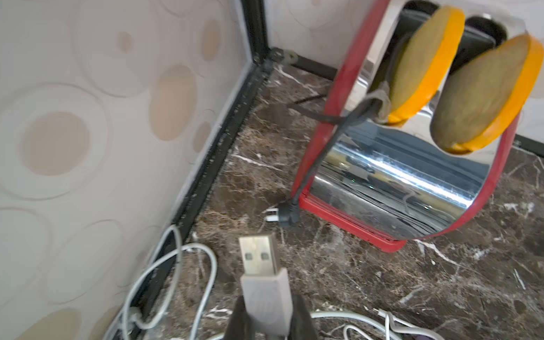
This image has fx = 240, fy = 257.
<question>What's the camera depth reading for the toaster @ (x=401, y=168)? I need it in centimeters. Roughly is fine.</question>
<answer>23</answer>
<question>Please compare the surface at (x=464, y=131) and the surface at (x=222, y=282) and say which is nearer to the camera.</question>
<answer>surface at (x=464, y=131)</answer>
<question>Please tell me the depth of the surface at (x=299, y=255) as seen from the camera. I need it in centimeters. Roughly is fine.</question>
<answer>37</answer>
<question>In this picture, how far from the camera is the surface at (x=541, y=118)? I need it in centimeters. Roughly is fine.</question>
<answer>39</answer>
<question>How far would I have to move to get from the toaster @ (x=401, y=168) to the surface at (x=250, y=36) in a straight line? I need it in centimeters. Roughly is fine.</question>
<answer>38</answer>
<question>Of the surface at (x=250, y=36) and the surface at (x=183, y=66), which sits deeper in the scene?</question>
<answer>surface at (x=250, y=36)</answer>
